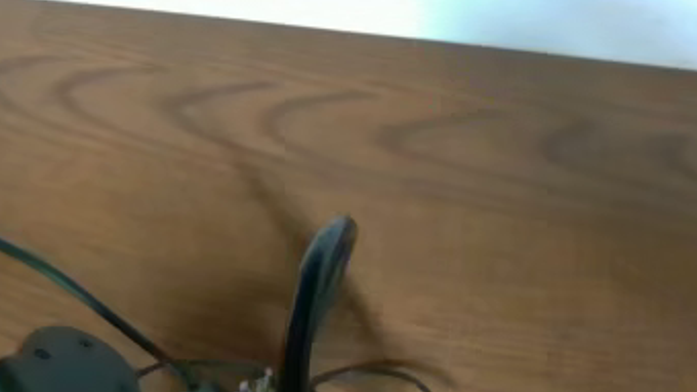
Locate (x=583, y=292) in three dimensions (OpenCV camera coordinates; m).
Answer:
(0.180, 0.075, 0.532)

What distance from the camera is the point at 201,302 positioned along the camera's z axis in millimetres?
536

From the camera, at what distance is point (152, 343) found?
52.2cm

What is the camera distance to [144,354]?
51.9cm

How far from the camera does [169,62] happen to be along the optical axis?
63.4 cm

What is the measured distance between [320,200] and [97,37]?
28.9cm

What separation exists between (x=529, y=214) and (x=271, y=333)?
231 mm

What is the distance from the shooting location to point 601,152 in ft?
1.907

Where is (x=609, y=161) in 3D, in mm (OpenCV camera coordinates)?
(214, -28, 578)

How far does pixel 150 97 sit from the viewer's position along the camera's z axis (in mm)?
618

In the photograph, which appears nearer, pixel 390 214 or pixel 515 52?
pixel 390 214

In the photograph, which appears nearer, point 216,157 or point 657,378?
point 657,378

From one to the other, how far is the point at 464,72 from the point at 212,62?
9.20 inches

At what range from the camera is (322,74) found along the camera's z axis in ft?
2.041

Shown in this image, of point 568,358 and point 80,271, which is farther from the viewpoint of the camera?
point 80,271

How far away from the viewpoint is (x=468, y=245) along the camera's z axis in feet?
1.807

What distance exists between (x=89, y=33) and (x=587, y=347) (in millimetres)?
536

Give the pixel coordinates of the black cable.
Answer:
(316,310)
